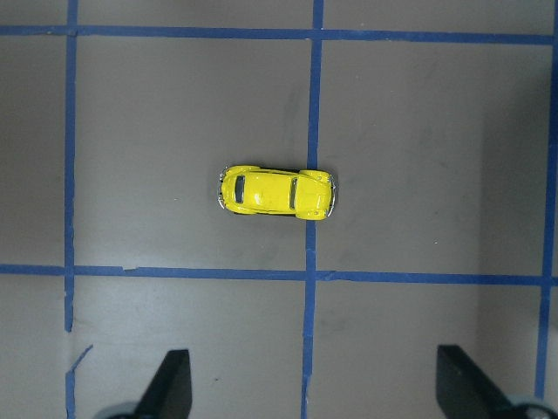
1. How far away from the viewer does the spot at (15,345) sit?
Looks like 42.0 centimeters.
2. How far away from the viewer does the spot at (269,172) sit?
Looks like 38.0 centimeters.
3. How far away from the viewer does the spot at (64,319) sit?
Looks like 41.7 centimeters.
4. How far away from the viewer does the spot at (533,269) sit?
Looks like 40.6 centimeters.
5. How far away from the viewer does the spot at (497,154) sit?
Looks like 40.1 centimeters.
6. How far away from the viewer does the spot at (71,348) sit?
Looks like 41.9 centimeters.
